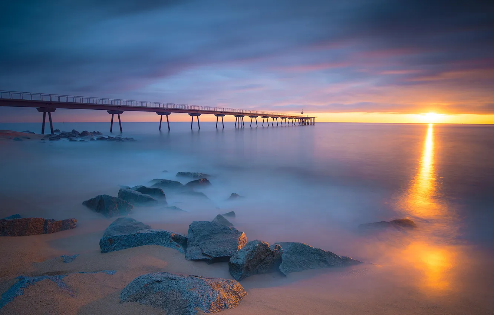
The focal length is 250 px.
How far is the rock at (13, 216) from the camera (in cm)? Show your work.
Edges: (3, 218), (21, 216)
True span ≈ 36.9 cm
Apparent span = sqrt((21 - 3)^2 + (218 - 216)^2) = 18 px
Distance = focal length * true span / apparent span = 250 * 36.9 / 18 = 512.5 cm
